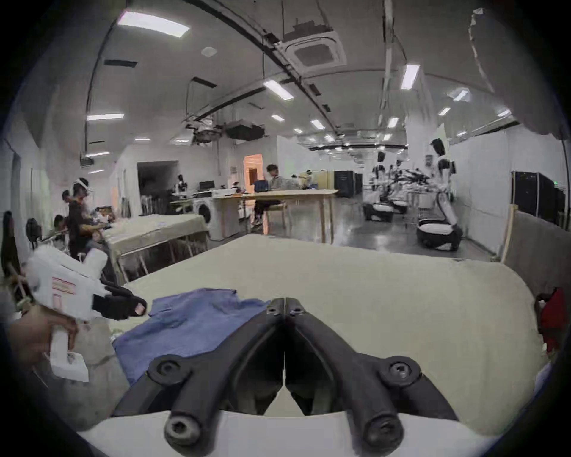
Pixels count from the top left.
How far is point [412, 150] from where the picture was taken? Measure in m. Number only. 3.97
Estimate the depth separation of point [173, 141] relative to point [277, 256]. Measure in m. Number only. 4.35
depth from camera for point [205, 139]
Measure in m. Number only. 6.51
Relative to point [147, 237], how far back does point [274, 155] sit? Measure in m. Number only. 5.52
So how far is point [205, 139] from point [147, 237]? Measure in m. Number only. 7.09
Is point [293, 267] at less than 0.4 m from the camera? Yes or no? no
